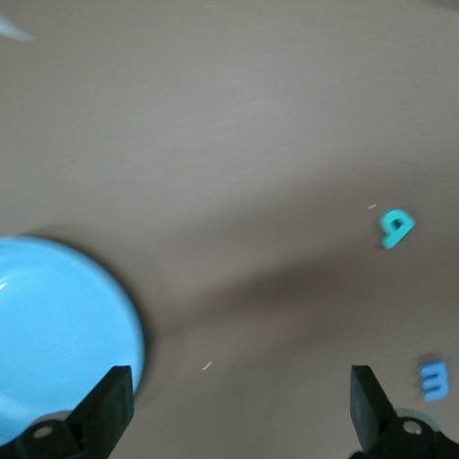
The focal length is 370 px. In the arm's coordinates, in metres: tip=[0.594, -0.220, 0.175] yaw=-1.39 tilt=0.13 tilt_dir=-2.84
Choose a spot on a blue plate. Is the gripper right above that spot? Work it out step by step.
Blue plate: at (47, 320)
Where the gripper would land: (251, 261)
Error right in the image ≈ -0.186 m
Error up in the image ≈ -0.050 m
Image right, in the arm's axes = (cos(yaw), sin(yaw)) = (cos(-1.39), sin(-1.39)) = (0.180, -0.984)
Image up, in the arm's axes = (-sin(yaw), cos(yaw)) = (0.984, 0.180)
Move = error right × image right + error up × image up = -0.186 × (0.180, -0.984) + (-0.050) × (0.984, 0.180) = (-0.083, 0.174) m
New position = tip + move = (0.594, -0.220) + (-0.083, 0.174) = (0.511, -0.046) m
Distance to move = √((-0.083)² + 0.174²) = 0.193 m
Lined up (within 0.02 m)? 0.193 ≥ 0.02, so no
